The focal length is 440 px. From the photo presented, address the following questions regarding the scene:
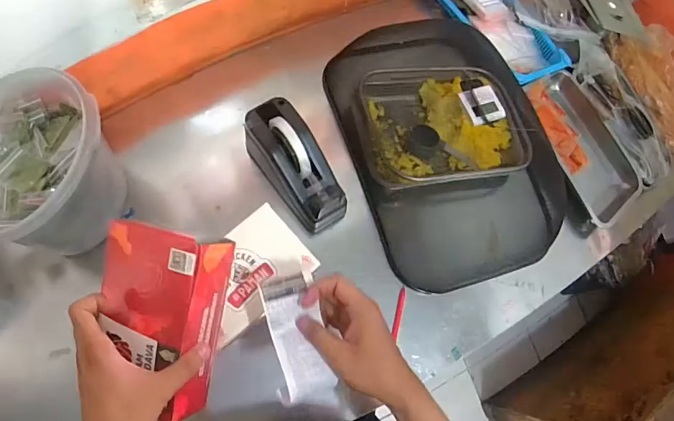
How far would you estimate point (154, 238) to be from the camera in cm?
35.1

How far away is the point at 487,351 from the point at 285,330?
52.63 inches

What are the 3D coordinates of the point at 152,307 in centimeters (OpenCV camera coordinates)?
(-15.8, 8.3, 34.8)

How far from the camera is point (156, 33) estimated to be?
637 millimetres

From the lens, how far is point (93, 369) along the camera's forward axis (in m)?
0.295

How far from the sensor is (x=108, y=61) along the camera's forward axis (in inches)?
24.50

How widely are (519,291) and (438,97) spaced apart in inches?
14.43

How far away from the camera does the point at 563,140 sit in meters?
0.810

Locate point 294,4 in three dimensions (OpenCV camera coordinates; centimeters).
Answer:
(-5.8, -38.3, 75.0)

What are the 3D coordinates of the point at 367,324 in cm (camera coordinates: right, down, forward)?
(3.1, 10.6, 40.8)

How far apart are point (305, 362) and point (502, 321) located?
421 millimetres

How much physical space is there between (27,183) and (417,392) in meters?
0.537

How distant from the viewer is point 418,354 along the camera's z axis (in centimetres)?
65.8

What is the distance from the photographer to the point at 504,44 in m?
0.835

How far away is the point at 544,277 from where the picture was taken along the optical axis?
73.2 cm

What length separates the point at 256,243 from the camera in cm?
55.4
